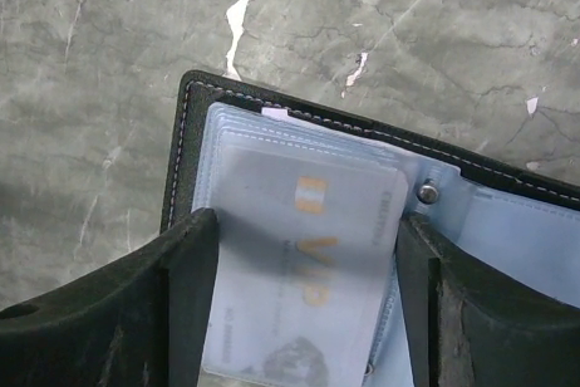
| closer object to fingertips the silvery grey-white card at 294,285 vs the small black folding card holder at 570,248 | the silvery grey-white card |
